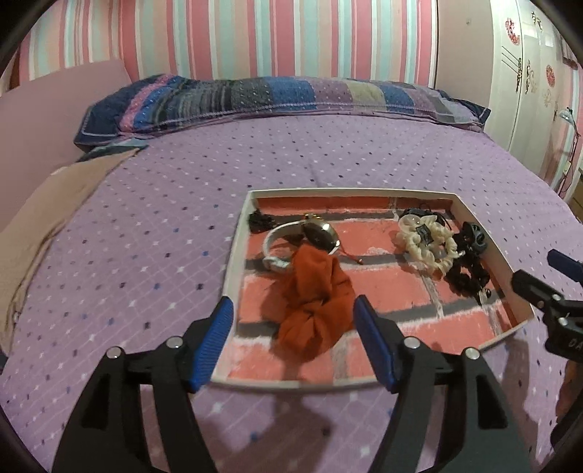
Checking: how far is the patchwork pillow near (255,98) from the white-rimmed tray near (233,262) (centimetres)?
78.6 cm
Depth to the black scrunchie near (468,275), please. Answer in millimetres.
219 mm
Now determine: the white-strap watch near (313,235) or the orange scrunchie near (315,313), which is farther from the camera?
the white-strap watch
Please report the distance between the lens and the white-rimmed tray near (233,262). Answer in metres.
0.210 m
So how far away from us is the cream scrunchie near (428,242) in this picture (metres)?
0.242 m
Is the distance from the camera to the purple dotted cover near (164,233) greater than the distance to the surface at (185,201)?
no
